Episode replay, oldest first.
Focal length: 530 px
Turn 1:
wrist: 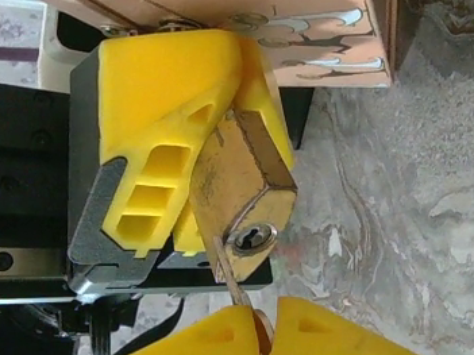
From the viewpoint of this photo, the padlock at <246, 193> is 4 inches away.
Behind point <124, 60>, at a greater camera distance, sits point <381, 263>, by 5 inches.
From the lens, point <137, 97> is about 5 inches away.
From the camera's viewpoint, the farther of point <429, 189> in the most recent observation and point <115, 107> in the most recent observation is point <429, 189> in the most recent observation.
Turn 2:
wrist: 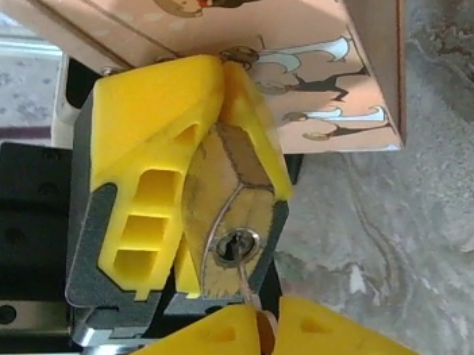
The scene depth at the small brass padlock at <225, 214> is 4 inches.
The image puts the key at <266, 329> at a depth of 3 inches.
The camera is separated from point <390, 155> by 11 inches.
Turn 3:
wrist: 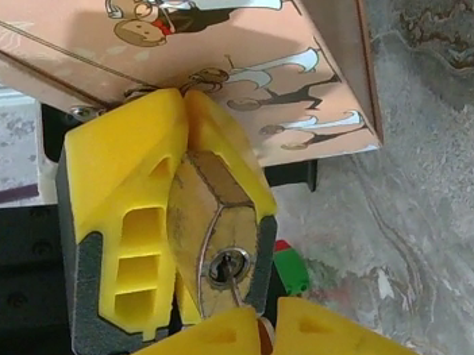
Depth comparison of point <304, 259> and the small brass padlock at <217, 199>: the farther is point <304, 259>.
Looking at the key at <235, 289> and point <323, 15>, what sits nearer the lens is the key at <235, 289>.
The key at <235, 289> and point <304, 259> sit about 16 inches from each other.
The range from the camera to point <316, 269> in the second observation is 16 inches.
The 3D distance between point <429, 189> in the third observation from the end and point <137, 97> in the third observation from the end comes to 6 inches.
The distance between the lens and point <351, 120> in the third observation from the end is 12 inches.
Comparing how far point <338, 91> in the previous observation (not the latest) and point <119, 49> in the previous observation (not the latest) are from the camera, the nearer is point <119, 49> in the previous observation (not the latest).
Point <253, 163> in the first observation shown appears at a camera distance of 4 inches.
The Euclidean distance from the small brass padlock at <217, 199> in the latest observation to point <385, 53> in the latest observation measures 8 inches.
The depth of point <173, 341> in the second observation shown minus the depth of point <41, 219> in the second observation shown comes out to -4 inches.
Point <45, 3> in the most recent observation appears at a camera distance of 4 inches.
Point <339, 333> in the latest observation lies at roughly 3 inches from the camera.
